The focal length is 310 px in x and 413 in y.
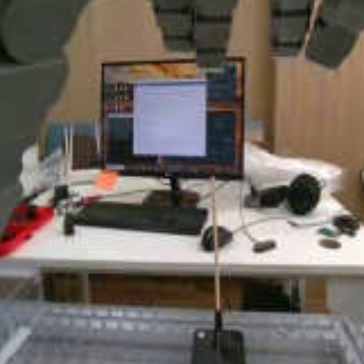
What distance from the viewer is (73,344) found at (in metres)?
0.432

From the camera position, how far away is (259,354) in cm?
40.3

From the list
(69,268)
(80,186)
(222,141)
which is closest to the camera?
(69,268)

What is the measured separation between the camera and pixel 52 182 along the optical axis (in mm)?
1236

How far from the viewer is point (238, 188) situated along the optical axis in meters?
1.282

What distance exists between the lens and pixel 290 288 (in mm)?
1143

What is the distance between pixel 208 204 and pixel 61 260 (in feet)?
1.698

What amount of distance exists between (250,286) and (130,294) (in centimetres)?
111.8

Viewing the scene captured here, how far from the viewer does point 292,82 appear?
2379 millimetres

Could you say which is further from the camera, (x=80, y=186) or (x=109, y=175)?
(x=80, y=186)

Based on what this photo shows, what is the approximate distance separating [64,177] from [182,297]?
1.049 metres

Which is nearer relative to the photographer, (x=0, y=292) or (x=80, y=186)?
(x=0, y=292)

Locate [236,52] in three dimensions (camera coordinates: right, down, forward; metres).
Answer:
(0.457, -0.816, 2.557)

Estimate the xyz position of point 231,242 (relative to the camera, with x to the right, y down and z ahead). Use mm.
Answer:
(137, 126, 846)

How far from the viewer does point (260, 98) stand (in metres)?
2.584

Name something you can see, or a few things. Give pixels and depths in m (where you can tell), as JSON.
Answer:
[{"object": "white table", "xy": [329, 251], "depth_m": 0.785}, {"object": "monitor", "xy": [173, 123], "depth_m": 1.095}, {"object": "keyboard", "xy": [141, 217], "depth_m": 0.982}, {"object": "mouse", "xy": [208, 240]}]

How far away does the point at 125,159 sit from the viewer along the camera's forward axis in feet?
3.754

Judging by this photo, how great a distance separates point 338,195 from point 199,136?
6.145 ft
